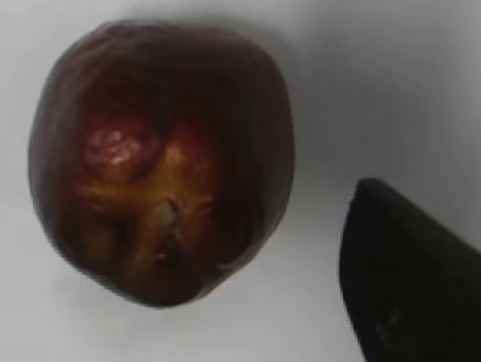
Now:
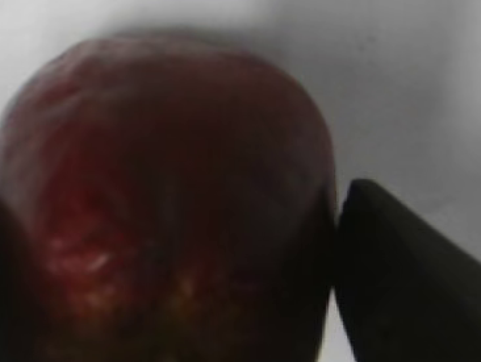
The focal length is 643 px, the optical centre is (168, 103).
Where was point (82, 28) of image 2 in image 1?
[117, 19]
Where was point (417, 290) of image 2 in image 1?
on the gripper
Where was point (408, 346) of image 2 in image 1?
on the gripper
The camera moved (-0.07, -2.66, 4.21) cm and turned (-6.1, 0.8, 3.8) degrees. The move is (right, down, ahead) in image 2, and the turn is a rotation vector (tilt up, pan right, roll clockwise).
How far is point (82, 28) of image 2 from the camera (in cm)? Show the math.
In image 1: (117, 19)
Lens distortion: small
Without the rotation = (117, 19) rotated by (6.1, -0.8, -3.8) degrees = (99, -48)
Shift in y = -48 - 28 = -76 px
Pixels from centre = -48 - 103 = -151 px
Depth = (focal length * move down - pixels from centre * move ahead) / shift = (643 * (-2.66) - (-151) * 4.21) / (-76) = (-1710.38 - (-635.71)) / (-76) = -1074.67 / (-76) = 14.1 cm
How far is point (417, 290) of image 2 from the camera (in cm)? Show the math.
In image 1: it moves with the camera, so can't triangulate
Depth by eye: about 9.0 cm
